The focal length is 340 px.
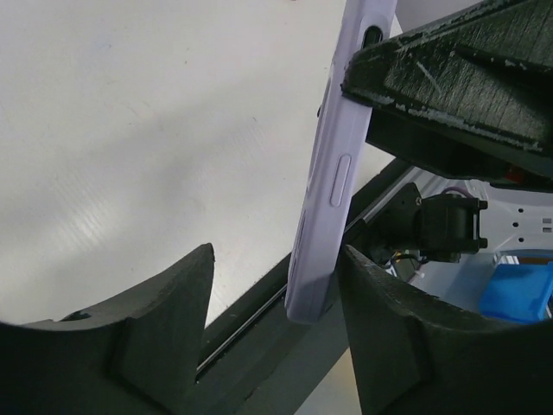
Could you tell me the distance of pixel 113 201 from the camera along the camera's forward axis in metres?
0.331

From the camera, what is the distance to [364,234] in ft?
1.682

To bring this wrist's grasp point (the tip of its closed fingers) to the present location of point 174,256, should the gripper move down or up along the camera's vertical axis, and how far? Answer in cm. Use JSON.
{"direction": "down", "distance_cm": 2.9}

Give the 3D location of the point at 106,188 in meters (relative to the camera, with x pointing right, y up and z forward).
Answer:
(-0.167, 0.023, 0.328)

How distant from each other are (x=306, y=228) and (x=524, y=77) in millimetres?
84

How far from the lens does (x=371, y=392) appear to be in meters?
0.095

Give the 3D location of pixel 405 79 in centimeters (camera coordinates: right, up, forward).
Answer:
(4.1, 4.2, 10.7)

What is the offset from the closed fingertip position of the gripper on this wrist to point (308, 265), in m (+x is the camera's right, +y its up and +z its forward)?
(0.012, -0.002, -0.027)

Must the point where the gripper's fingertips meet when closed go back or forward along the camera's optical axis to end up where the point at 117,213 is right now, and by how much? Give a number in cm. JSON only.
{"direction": "forward", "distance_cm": 18.3}

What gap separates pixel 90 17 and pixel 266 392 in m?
0.450

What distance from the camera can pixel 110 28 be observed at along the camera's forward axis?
0.337 metres

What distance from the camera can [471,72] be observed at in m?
0.106

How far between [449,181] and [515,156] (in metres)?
0.601

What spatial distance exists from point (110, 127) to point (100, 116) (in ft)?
0.043

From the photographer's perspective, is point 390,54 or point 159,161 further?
point 159,161

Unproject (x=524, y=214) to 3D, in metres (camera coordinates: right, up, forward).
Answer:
(0.291, -0.002, 0.395)

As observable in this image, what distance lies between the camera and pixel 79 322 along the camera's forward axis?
0.067 metres

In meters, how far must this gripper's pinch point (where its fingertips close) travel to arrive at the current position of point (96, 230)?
0.243

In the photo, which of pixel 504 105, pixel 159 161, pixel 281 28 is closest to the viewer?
pixel 504 105

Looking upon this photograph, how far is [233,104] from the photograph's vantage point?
410 mm

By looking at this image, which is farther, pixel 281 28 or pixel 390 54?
pixel 281 28

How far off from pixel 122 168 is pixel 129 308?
292 mm

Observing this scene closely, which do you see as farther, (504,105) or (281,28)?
(281,28)

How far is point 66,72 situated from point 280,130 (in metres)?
0.242

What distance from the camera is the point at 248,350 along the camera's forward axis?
1.314 ft

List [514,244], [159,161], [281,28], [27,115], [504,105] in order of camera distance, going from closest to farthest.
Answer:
[504,105] → [27,115] → [159,161] → [514,244] → [281,28]

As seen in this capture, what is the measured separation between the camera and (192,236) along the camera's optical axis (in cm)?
37.3
